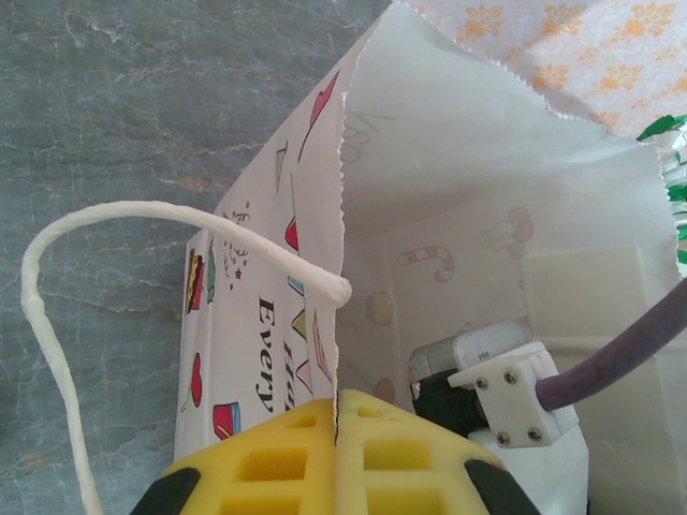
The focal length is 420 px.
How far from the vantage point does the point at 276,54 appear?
1.304 feet

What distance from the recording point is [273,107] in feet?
1.266

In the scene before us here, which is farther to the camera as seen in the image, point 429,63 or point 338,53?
point 338,53

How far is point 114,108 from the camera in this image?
1.020 feet

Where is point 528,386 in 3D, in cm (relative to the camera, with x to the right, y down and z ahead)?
(5.2, 3.5, 11.5)

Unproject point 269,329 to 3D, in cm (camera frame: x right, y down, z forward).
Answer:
(-2.2, 2.3, 13.6)

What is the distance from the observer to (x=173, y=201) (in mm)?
323

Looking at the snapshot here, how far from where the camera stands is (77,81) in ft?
0.985

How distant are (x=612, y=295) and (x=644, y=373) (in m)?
0.031

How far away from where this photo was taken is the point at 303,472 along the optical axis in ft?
0.222

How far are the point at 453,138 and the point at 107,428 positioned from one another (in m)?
0.276

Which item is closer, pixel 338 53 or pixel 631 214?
pixel 631 214

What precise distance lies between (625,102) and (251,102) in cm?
57.6

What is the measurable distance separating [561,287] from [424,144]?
0.088 meters

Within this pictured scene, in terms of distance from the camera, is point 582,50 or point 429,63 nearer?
point 429,63

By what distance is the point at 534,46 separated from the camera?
0.559 metres

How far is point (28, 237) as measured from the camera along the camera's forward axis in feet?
0.884
